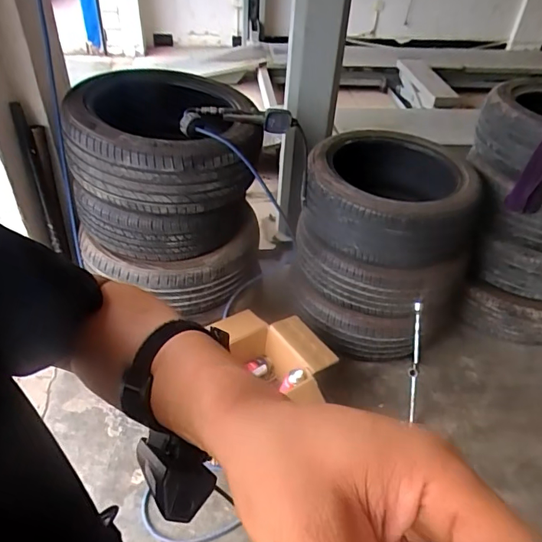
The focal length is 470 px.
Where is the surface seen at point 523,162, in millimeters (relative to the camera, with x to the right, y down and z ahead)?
(845, -362, 1554)

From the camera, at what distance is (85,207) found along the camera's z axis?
4.841 feet

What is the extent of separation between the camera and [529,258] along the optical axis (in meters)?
1.671

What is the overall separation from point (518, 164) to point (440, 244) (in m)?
0.398

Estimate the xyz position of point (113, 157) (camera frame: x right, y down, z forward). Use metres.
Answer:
(-0.438, -0.316, 1.294)

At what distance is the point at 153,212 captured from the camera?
4.609ft

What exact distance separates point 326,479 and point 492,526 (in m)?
0.053

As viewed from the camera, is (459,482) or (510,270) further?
(510,270)

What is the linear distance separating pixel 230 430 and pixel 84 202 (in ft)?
4.695

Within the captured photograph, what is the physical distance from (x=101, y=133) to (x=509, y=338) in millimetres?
1653

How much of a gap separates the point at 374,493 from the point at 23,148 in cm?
161.0

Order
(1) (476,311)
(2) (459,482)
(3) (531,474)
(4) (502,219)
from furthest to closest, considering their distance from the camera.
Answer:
(1) (476,311) > (4) (502,219) > (3) (531,474) > (2) (459,482)

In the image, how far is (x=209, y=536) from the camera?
132.0cm

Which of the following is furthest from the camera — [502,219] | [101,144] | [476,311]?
[476,311]

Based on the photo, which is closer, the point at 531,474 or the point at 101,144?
the point at 101,144

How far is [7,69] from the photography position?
137.2 centimetres

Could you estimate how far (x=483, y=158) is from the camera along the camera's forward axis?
5.632 feet

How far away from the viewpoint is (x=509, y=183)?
1.645 metres

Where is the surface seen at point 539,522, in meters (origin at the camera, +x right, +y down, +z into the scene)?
(0.804, 0.752, 1.393)

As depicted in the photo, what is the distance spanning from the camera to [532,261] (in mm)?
1672

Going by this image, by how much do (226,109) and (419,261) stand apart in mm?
787

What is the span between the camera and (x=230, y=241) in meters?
1.538

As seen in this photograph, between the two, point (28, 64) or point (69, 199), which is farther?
point (69, 199)
